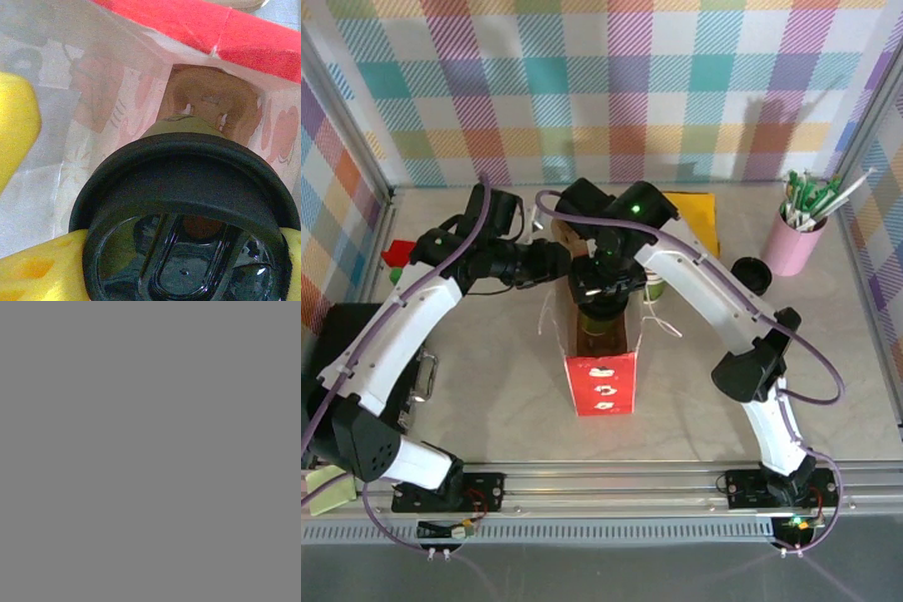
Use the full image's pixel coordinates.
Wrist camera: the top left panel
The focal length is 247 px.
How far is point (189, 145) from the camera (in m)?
0.079
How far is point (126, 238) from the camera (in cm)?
7.7
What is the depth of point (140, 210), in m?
0.069
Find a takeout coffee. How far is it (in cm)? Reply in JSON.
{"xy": [182, 176], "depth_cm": 7.5}
